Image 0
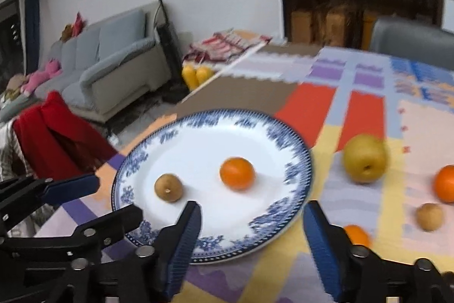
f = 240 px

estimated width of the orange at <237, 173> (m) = 0.03
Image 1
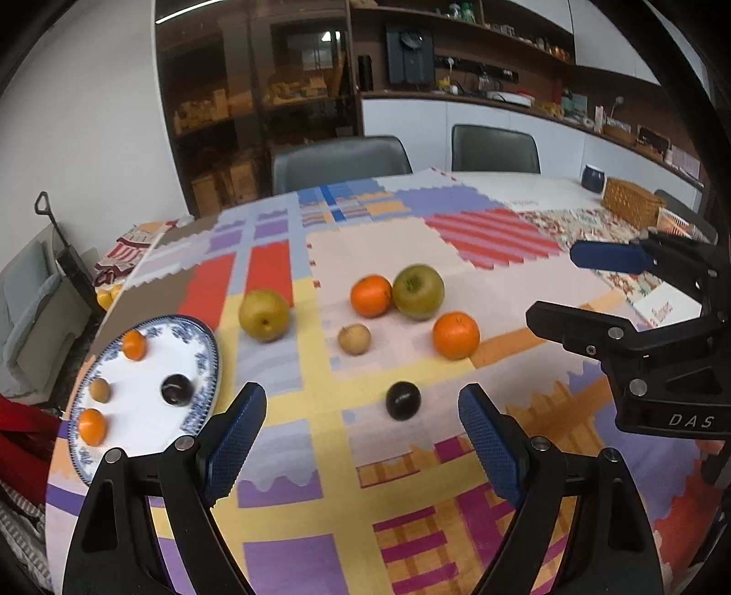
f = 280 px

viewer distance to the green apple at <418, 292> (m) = 0.24
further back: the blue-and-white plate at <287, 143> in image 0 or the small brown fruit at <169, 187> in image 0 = blue-and-white plate
